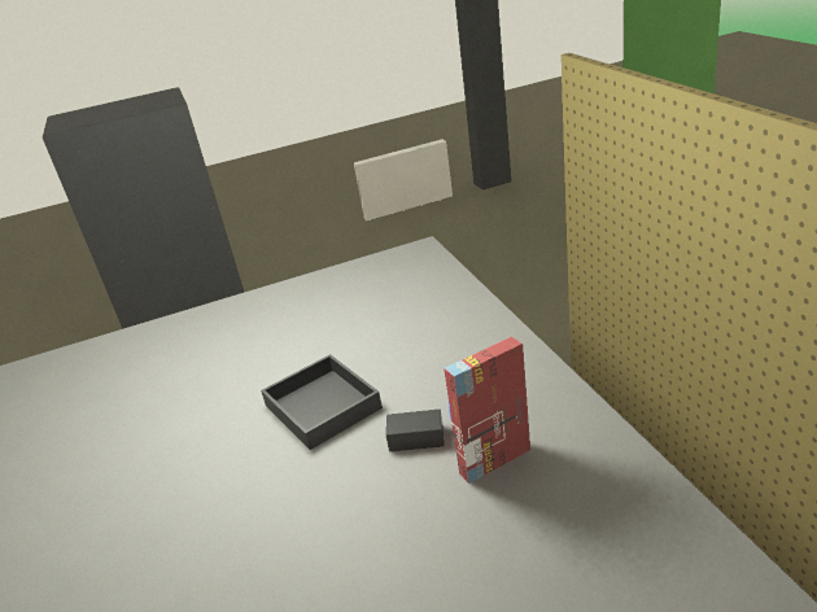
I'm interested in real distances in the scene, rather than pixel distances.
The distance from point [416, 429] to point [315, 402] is 19.7 centimeters.
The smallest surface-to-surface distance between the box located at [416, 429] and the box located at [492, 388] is 5.5 centimeters.
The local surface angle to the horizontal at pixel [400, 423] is 0°.
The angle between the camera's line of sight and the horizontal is 31°.
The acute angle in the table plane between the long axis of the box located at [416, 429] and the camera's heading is 84°.
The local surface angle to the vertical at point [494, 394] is 0°.
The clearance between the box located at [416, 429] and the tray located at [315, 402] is 5.0 centimeters.
